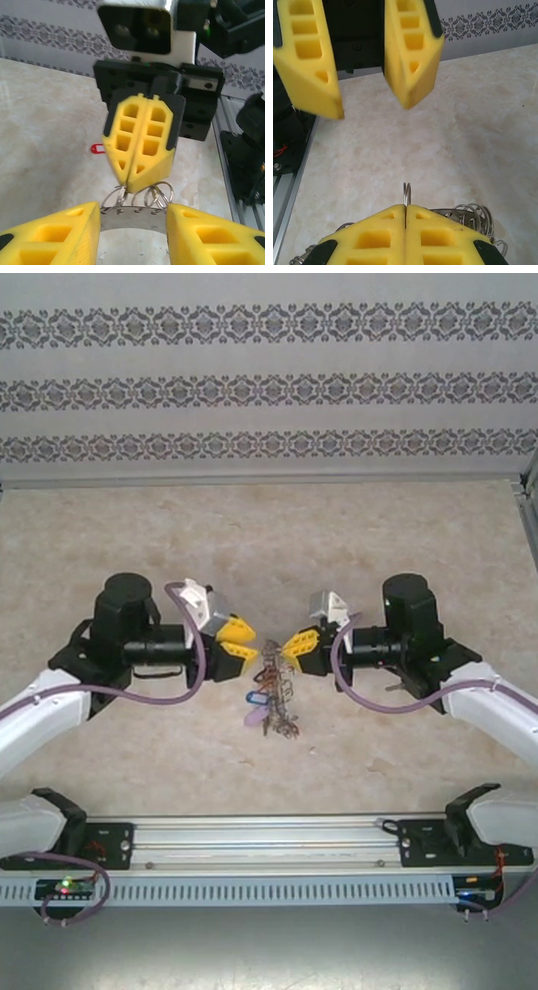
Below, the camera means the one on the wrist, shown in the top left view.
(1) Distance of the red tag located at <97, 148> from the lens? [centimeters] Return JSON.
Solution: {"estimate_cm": 43.3}
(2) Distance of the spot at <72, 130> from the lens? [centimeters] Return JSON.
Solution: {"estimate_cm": 46.7}
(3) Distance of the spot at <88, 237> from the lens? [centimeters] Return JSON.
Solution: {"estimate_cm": 7.2}
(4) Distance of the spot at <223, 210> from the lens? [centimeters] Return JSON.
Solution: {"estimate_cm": 36.9}
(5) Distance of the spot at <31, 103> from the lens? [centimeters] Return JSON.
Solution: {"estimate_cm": 51.6}
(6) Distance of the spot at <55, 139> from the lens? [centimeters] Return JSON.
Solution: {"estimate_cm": 43.9}
